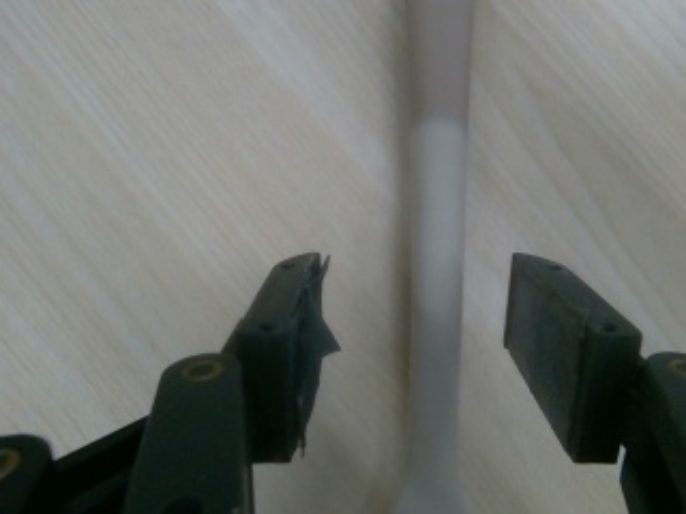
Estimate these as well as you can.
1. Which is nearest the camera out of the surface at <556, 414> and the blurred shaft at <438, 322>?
surface at <556, 414>
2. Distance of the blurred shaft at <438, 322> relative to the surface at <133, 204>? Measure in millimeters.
96
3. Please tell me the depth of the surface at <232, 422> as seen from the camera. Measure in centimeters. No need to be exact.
6
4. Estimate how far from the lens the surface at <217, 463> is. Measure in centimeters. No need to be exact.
5
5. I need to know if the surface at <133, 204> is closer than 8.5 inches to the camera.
yes
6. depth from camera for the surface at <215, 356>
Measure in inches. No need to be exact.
3
